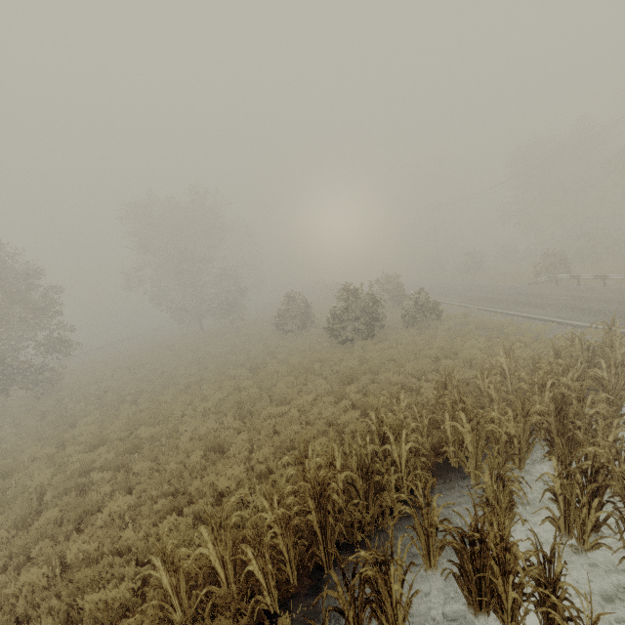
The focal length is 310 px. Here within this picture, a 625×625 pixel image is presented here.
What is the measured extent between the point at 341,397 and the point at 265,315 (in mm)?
33807

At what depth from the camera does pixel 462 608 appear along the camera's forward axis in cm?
460

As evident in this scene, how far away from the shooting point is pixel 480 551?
416cm

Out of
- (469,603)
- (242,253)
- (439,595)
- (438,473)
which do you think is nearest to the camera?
(469,603)

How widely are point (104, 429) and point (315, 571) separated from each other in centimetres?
1207

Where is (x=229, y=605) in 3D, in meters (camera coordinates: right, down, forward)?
(-1.28, 4.51, 4.80)

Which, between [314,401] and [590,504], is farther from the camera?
[314,401]

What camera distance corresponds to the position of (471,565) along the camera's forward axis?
4.08 m

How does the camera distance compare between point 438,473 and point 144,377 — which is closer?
point 438,473

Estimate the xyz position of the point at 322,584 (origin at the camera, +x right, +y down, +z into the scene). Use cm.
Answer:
(17, 453, 521)

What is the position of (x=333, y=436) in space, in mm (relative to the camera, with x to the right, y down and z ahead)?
(604, 3555, 8992)

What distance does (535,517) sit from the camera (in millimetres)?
5828

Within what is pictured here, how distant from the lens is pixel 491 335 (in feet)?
47.9

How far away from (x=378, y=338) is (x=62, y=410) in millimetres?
18013

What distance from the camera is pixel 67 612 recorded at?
18.4ft

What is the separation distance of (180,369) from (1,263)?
45.2 feet

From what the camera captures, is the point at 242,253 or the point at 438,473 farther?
the point at 242,253

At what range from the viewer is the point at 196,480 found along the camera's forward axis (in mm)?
7961

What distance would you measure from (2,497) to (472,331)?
67.6 feet

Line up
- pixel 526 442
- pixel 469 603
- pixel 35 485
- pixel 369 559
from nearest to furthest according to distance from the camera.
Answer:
pixel 369 559, pixel 469 603, pixel 526 442, pixel 35 485

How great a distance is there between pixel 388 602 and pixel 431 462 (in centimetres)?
398

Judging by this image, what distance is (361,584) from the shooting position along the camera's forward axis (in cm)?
402
